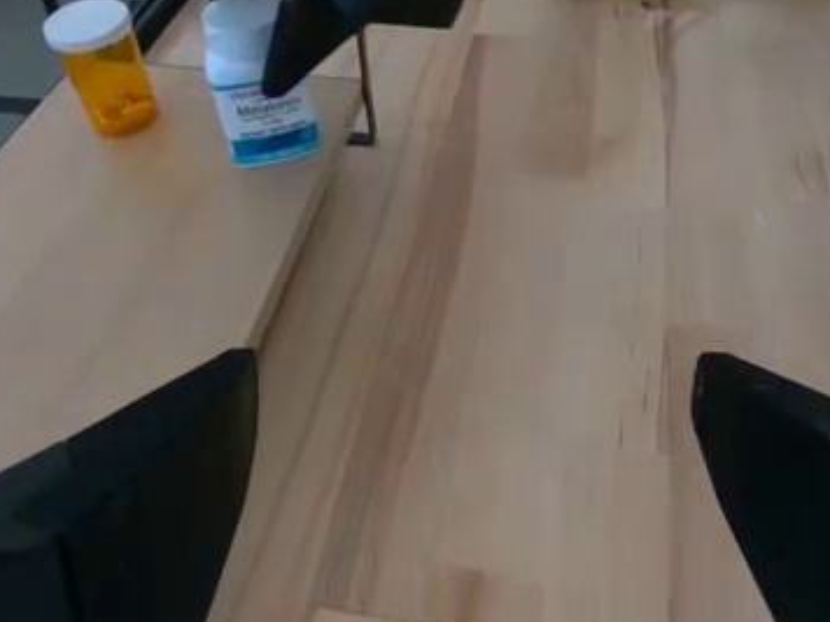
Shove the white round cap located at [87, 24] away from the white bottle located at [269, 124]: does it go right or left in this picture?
Left.
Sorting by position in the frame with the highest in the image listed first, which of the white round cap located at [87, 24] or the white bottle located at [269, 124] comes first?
The white round cap.
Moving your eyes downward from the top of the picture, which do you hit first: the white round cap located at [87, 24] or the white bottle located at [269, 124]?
The white round cap.
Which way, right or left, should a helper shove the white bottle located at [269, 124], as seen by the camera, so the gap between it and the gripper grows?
Left.
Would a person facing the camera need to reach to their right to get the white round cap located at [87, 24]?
Yes.
